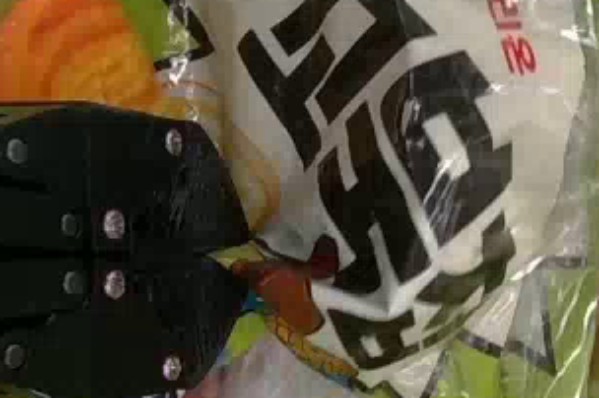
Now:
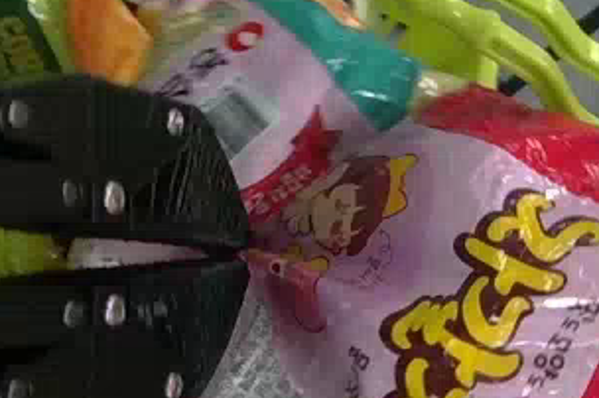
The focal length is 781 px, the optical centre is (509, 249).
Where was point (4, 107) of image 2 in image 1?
on the gripper
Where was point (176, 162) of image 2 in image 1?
on the gripper
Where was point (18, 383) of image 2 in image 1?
on the gripper
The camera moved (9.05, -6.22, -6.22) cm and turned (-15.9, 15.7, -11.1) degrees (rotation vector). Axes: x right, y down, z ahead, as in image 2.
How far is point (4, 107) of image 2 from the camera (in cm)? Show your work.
Match in image 1: it moves with the camera, so can't triangulate
Estimated depth ≈ 10.9 cm
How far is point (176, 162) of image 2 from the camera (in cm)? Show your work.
Match in image 1: it moves with the camera, so can't triangulate
Estimated depth ≈ 14.6 cm
